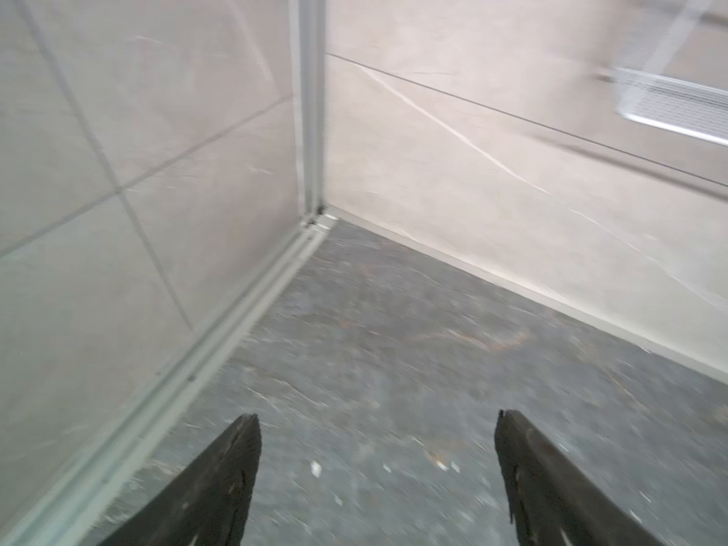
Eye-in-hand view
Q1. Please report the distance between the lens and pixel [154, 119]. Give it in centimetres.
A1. 27.5 centimetres.

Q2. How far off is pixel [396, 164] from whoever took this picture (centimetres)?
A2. 47.0 centimetres.

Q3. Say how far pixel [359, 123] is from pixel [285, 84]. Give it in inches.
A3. 4.5 inches.

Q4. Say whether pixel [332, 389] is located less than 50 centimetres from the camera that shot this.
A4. Yes.

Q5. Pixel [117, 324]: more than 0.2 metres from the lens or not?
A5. Yes.

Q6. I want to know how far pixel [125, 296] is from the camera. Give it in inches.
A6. 12.5 inches.

